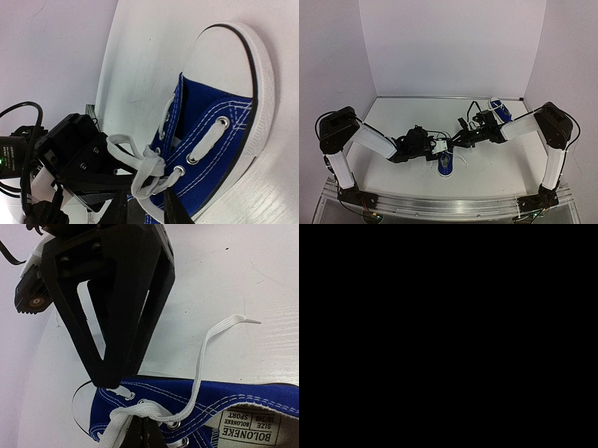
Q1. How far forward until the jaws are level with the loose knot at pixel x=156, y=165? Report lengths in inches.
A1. Moving straight along its axis, the tool tip reaches the level of the loose knot at pixel x=156, y=165 after 1.0 inches.

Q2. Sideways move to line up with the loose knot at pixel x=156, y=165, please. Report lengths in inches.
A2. The left/right gap between the gripper fingers and the loose knot at pixel x=156, y=165 measures 0.2 inches to the right.

